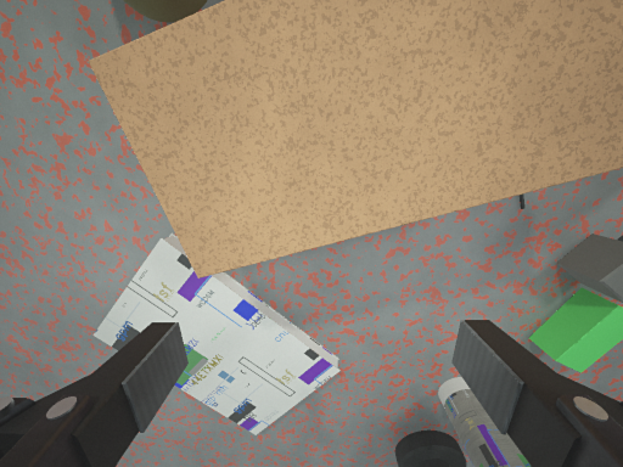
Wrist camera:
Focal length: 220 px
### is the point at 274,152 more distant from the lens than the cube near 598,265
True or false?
False.

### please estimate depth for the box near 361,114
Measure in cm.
Maybe 10.8 centimeters.

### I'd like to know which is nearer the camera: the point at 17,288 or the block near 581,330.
That's the block near 581,330.

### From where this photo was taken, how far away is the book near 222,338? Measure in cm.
I'd estimate 24.8 centimeters.

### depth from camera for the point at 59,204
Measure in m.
It's roughly 0.224 meters from the lens.

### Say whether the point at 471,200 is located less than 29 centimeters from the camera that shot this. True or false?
True.

